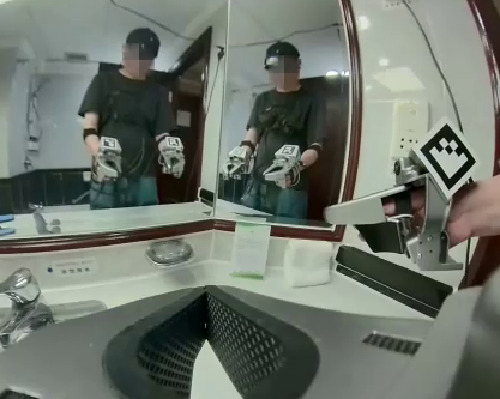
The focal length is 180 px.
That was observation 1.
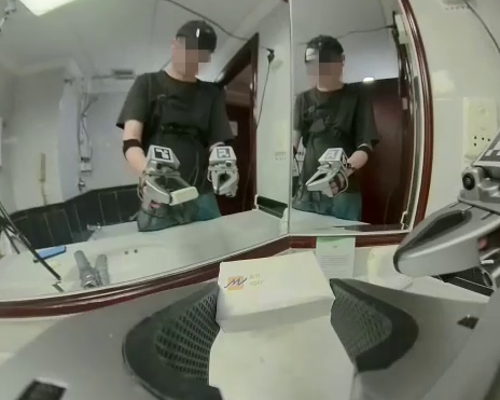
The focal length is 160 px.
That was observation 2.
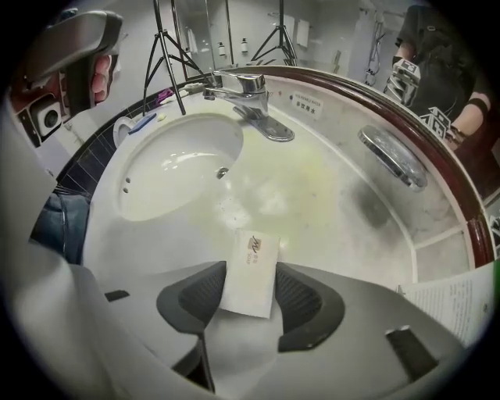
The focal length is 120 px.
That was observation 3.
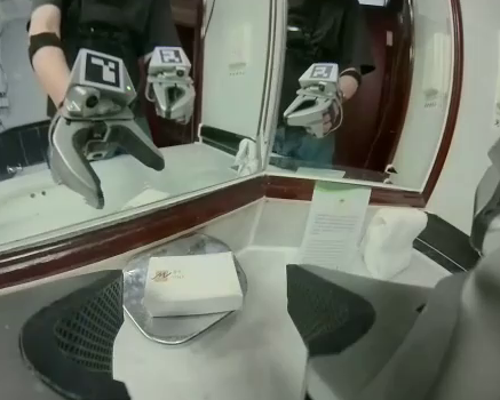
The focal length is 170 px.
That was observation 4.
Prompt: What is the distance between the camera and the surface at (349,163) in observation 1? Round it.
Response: 0.50m

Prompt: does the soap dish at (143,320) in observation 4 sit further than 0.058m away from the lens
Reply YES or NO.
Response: YES

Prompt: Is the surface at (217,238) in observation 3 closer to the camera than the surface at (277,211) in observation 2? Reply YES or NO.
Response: YES

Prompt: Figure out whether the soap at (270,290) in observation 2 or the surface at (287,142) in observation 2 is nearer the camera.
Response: the soap at (270,290) in observation 2

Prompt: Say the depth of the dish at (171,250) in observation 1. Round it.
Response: 0.38m

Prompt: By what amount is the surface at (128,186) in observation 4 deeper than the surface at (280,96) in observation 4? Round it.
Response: 0.21m

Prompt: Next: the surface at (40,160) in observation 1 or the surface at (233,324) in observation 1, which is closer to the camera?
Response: the surface at (233,324) in observation 1

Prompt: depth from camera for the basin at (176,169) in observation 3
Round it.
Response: 0.34m

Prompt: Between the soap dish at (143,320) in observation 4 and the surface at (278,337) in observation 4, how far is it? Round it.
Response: 0.16m

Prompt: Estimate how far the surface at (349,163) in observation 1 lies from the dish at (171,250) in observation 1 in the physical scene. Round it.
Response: 0.52m

